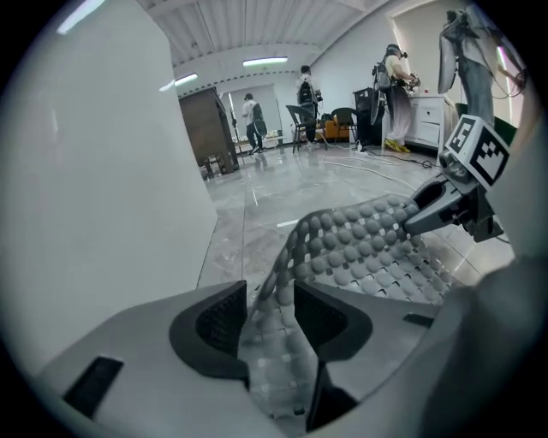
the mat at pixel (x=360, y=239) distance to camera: 17.6 centimetres
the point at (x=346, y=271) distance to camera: 15.6 centimetres
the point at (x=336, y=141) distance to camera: 275.1 centimetres
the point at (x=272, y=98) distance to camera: 388.3 centimetres
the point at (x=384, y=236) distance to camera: 16.7 centimetres
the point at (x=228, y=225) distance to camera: 34.3 centimetres
